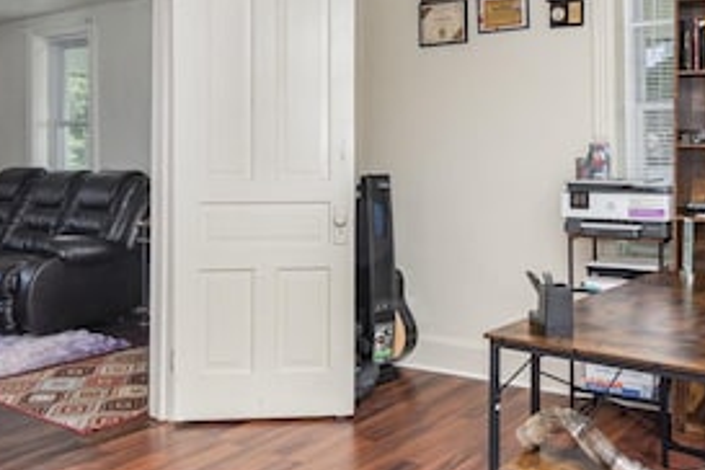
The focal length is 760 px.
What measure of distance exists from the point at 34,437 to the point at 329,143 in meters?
1.73

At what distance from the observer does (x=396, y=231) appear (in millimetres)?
4450

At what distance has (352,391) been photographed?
3605 mm

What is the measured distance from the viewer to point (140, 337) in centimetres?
531

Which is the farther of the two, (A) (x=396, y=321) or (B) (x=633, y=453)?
(A) (x=396, y=321)

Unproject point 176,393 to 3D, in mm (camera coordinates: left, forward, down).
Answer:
(733, 3655, 679)

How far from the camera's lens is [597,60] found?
349cm

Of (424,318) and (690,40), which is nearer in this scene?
(690,40)

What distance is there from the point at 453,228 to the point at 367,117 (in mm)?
878

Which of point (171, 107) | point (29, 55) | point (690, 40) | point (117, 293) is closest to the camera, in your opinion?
point (690, 40)

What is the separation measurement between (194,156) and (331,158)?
1.96ft

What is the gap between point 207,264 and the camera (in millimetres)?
3612

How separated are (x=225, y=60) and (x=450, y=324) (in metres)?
1.85

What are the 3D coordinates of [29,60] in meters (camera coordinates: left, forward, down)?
(2.79, 7.28, -1.59)

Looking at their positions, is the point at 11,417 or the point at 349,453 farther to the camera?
the point at 11,417

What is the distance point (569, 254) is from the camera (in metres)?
3.57

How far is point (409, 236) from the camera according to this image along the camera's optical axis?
439cm

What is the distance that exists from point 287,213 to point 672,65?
193 cm

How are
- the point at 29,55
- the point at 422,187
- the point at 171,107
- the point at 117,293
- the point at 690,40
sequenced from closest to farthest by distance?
the point at 690,40
the point at 171,107
the point at 422,187
the point at 117,293
the point at 29,55

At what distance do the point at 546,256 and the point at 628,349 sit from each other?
2071 mm

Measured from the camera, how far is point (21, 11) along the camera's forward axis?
6913mm

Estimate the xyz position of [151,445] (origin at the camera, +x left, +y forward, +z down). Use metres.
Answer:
(0.78, 3.45, 0.84)

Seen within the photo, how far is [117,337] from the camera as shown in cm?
529
